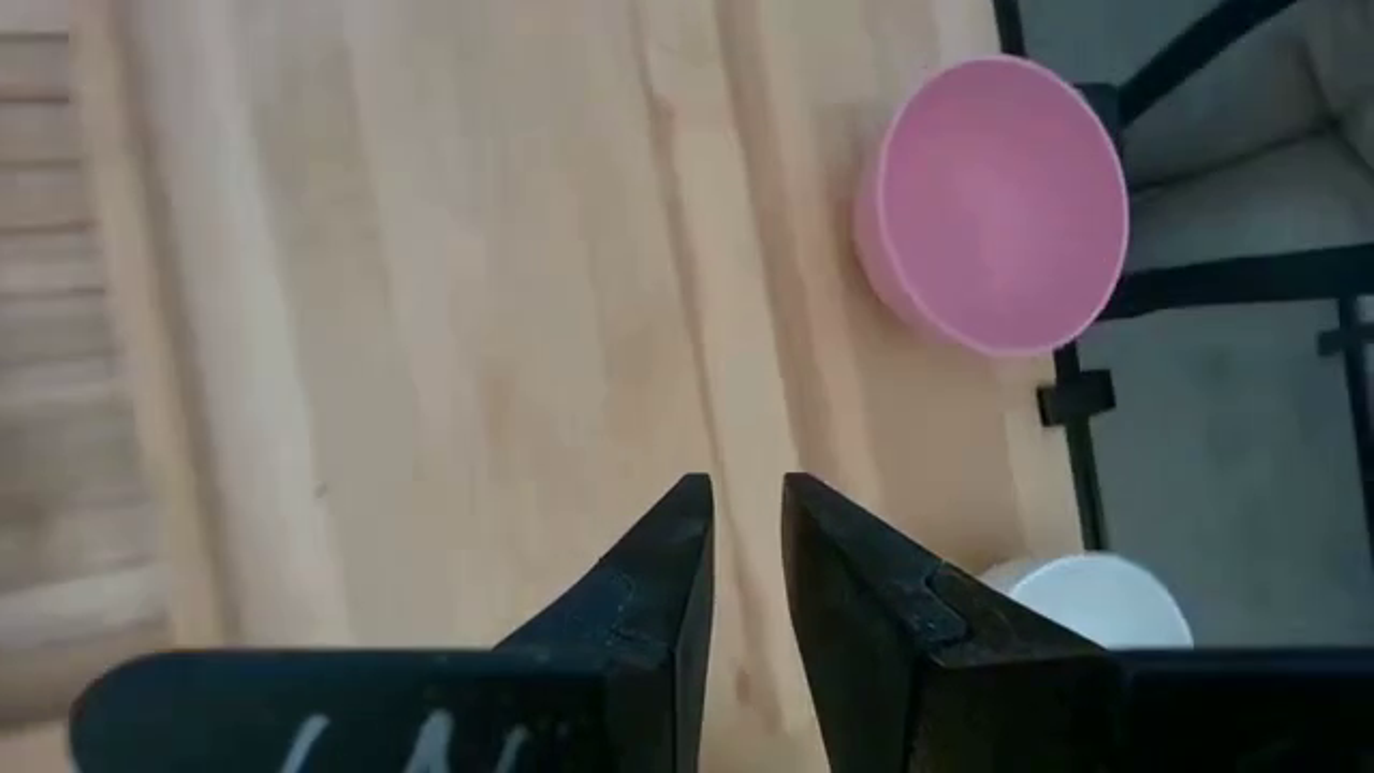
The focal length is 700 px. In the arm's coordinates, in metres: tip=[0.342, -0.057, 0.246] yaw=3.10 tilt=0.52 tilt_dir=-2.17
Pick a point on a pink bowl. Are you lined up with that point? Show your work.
Pink bowl: at (992, 205)
Spot straight below the gripper: (571, 473)
Error right in the image ~ 0.253 m
Error up in the image ~ 0.162 m
Image right, in the arm's axes = (cos(yaw), sin(yaw)) = (cos(3.10), sin(3.10)) = (-0.999, 0.042)
Image up, in the arm's axes = (-sin(yaw), cos(yaw)) = (-0.042, -0.999)
Move = error right * image right + error up * image up = 0.253 * (-0.999, 0.042) + 0.162 * (-0.042, -0.999) = (-0.260, -0.151) m
Goal = tip + move = (0.342, -0.057) + (-0.260, -0.151) = (0.082, -0.208) m
Length of the move = sqrt((-0.260)**2 + (-0.151)**2) = 0.301 m
Lined up (within 0.02 m)? 0.301 >= 0.02, so no
